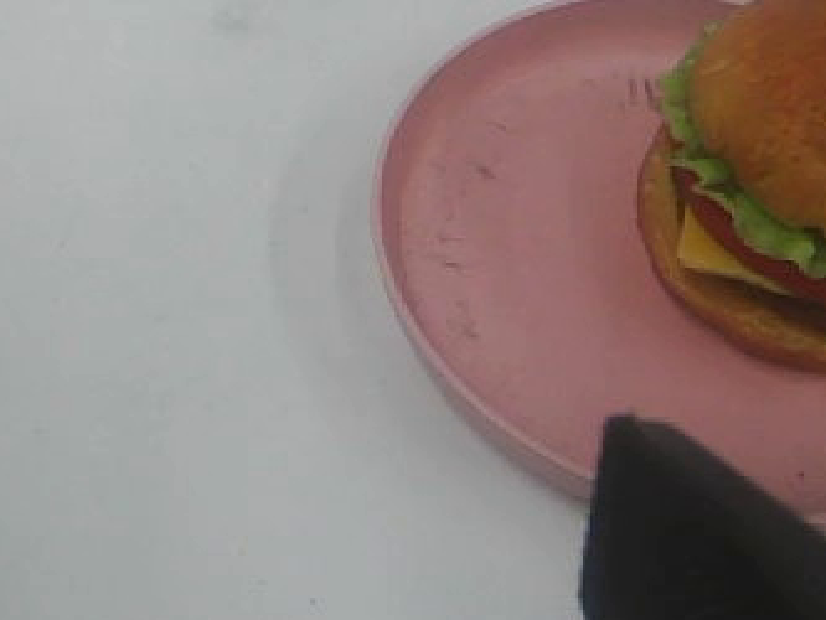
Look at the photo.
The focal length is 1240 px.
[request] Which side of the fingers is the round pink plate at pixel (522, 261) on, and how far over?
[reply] Right by 9.8 centimeters
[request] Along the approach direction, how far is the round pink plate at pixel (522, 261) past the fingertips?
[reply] 27.6 centimeters
